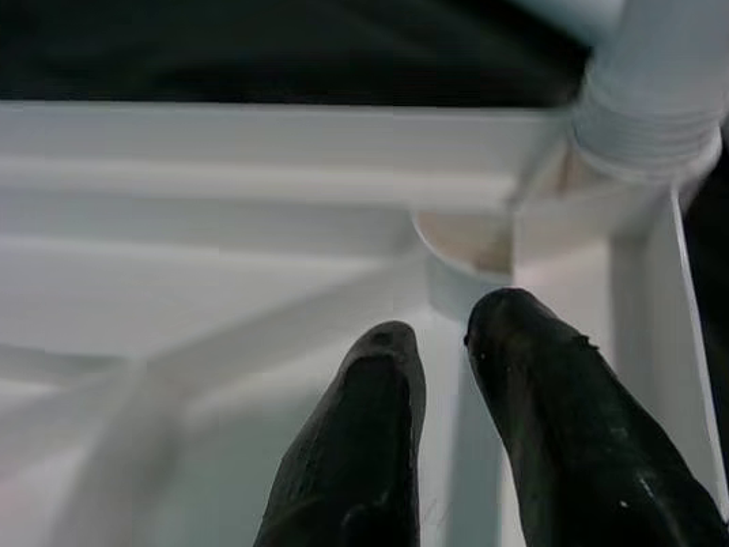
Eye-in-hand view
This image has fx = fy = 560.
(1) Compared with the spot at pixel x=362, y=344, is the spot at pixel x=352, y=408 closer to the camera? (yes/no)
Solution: Yes
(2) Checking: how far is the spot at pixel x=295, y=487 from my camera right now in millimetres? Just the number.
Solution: 64
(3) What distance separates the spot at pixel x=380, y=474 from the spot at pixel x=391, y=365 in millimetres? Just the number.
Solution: 19
